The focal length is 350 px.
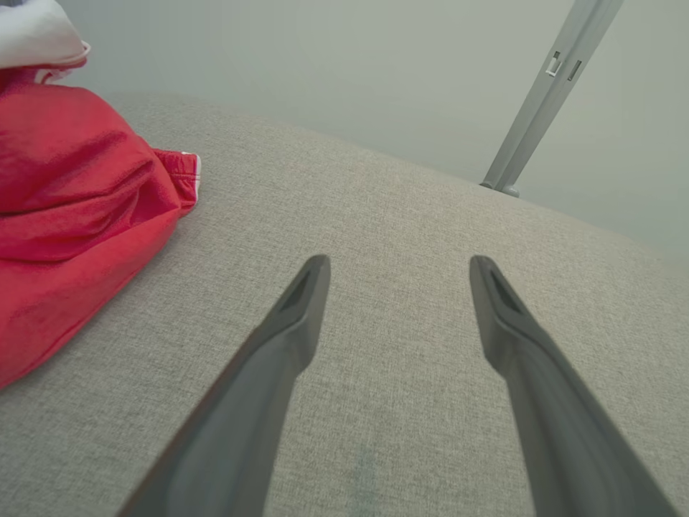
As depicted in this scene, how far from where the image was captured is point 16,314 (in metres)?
0.151

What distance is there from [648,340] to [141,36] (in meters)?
0.839

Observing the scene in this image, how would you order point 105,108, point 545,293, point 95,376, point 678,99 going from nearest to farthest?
point 95,376 < point 105,108 < point 545,293 < point 678,99

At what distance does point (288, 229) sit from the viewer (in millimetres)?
262

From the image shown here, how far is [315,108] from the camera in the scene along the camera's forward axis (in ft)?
2.139

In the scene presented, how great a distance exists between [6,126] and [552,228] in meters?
0.407

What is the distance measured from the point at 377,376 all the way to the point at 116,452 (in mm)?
120

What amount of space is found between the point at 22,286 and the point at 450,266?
0.244 m

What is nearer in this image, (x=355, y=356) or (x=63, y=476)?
(x=63, y=476)

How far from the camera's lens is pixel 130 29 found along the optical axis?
2.033ft

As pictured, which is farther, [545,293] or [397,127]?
[397,127]

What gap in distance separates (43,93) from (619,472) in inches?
9.65

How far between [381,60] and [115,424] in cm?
59.4

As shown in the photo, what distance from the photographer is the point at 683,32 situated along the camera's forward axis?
1.455 ft

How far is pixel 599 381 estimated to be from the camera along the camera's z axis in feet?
0.706

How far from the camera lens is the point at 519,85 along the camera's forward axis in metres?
0.553

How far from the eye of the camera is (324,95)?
630 mm

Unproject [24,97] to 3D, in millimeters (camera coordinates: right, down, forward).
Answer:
(-142, -71, 161)

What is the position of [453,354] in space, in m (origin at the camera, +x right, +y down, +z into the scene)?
(0.067, 0.059, 0.212)

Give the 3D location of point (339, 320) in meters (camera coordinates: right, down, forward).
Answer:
(-0.002, 0.037, 0.214)

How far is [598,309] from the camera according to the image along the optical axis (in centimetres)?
26.5

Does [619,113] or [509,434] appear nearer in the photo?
[509,434]

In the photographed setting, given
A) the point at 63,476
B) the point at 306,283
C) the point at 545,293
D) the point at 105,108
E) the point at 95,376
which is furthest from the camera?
the point at 545,293
